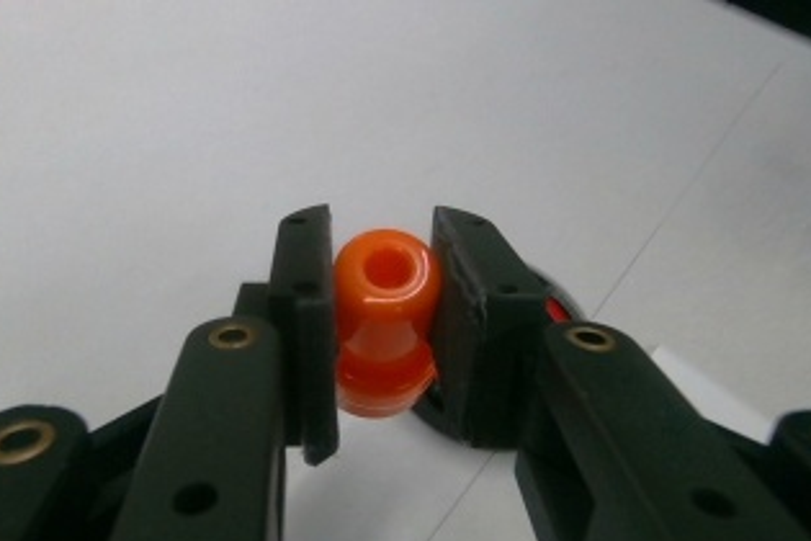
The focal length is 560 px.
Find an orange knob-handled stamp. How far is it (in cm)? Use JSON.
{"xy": [384, 264], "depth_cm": 10.4}
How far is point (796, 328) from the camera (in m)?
0.215
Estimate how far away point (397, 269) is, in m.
0.105
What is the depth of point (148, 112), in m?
0.227
